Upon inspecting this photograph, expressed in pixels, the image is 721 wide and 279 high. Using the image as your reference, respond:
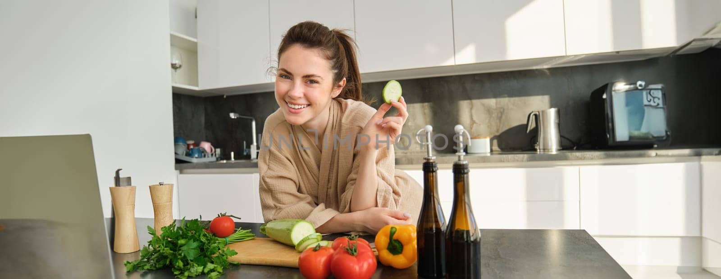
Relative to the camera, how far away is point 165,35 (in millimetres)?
2932

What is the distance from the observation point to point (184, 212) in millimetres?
3166

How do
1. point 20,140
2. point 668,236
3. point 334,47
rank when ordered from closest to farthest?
point 20,140, point 334,47, point 668,236

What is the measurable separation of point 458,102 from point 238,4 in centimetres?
192

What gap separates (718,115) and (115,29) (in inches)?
152

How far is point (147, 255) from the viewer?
841 mm

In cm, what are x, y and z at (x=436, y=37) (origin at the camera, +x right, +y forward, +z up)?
(53, 283, 70)

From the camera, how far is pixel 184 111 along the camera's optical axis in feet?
11.8

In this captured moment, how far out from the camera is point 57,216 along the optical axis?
20.7 inches

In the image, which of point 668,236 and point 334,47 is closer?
point 334,47

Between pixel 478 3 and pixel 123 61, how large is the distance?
230cm

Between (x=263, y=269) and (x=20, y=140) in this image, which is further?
(x=263, y=269)

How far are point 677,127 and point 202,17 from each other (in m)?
3.64

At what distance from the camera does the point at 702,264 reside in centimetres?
234

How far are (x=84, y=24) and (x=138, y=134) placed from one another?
742 mm

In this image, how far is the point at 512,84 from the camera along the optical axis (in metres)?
3.12

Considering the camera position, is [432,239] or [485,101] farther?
[485,101]

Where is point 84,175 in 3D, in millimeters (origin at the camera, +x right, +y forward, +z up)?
(-367, 547, -48)

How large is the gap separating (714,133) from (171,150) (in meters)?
3.77

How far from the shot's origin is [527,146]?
309cm

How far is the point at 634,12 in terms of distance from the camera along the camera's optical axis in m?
2.52

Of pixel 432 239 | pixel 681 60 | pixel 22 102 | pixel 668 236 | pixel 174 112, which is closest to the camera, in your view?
pixel 432 239

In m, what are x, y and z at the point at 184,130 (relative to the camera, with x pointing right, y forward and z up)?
(-1.55, 3.61, 0.08)
